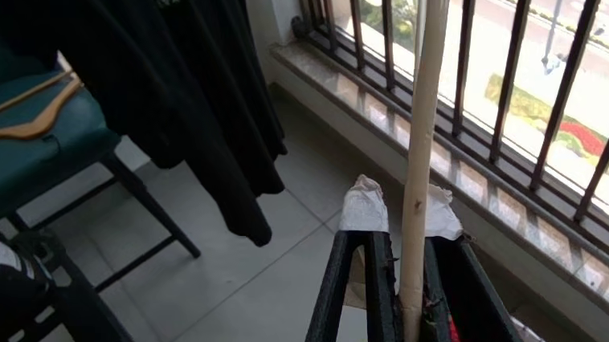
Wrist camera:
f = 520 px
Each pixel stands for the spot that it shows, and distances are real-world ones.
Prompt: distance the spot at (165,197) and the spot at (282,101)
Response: about 1.8 feet

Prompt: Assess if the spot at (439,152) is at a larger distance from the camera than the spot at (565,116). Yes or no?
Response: yes

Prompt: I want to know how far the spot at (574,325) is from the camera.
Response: about 3.9 feet

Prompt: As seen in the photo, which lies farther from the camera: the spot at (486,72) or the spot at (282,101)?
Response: the spot at (282,101)

